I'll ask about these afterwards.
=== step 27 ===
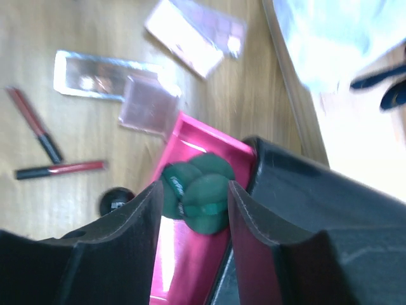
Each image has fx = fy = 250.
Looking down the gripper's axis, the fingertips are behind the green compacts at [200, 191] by 2.8 cm.
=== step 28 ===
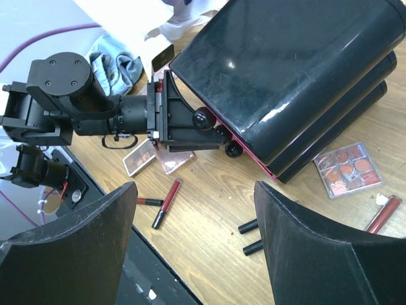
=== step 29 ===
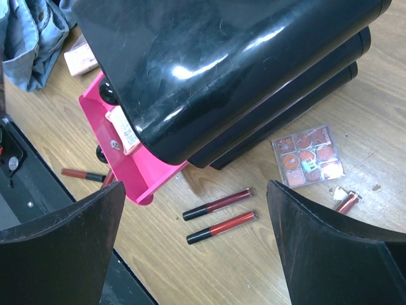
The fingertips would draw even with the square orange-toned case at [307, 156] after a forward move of 11.4 cm.
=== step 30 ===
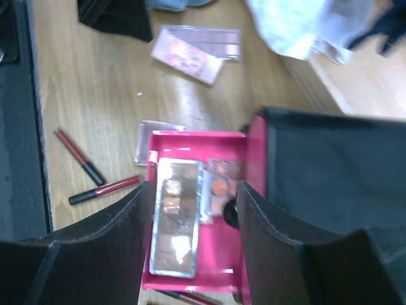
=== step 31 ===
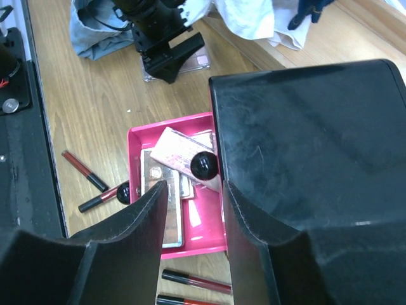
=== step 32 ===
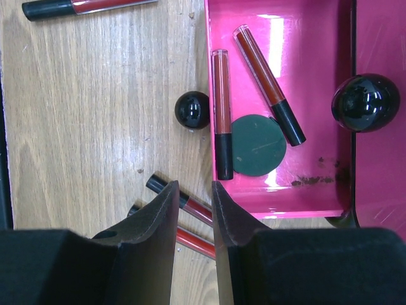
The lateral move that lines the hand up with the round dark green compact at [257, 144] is 5.0 cm right.
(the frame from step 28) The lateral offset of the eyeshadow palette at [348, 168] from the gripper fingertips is 21.5 cm right.
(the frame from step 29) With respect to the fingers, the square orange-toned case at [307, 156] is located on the right.
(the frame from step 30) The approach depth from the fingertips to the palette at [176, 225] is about 3.7 cm.
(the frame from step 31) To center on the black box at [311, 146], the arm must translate right.
